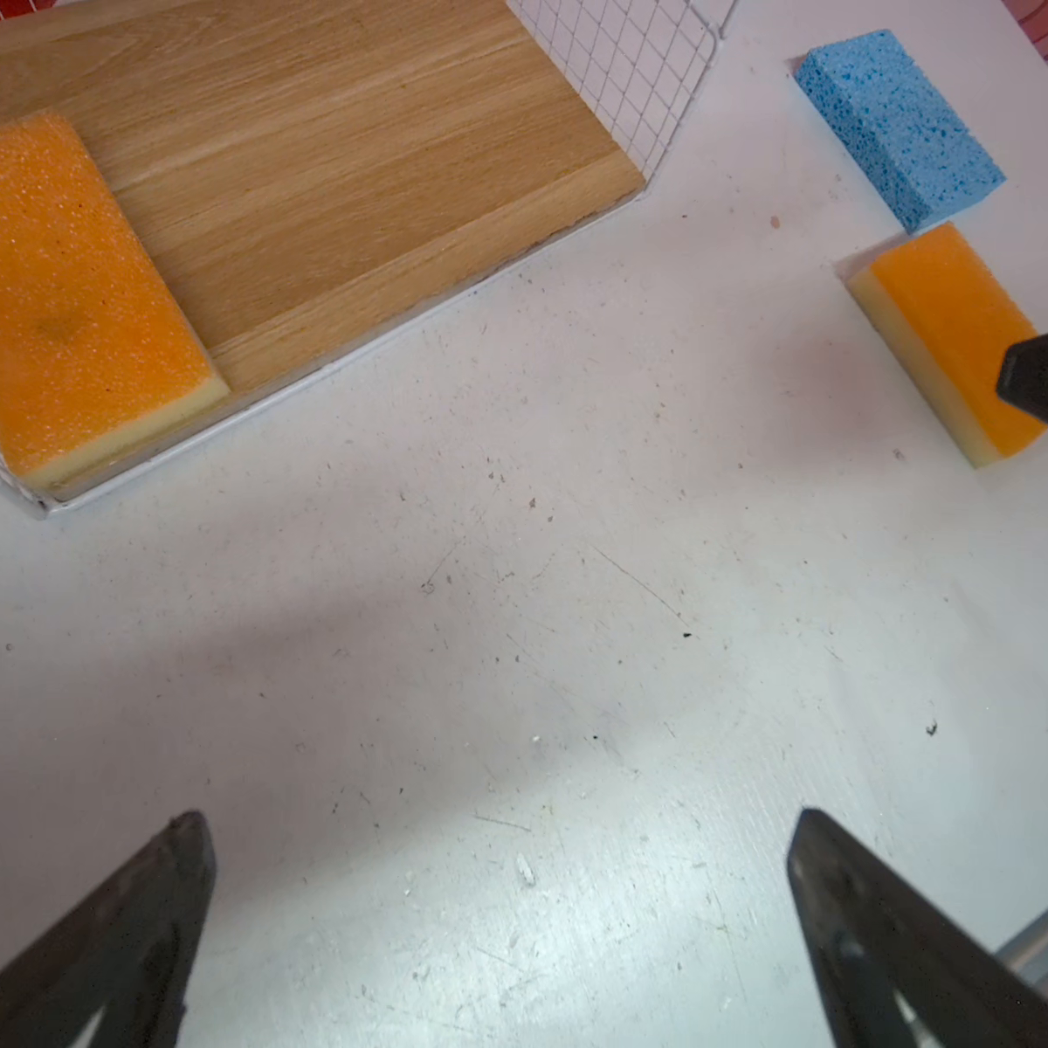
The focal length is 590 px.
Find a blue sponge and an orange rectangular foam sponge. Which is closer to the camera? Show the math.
Blue sponge: pixel (921, 158), depth ≈ 34.6 cm
Orange rectangular foam sponge: pixel (53, 314), depth ≈ 19.2 cm
Comparison: 19.2 < 34.6
Closer: orange rectangular foam sponge
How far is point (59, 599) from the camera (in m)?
0.20
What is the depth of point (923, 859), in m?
0.24
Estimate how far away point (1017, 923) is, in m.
0.24
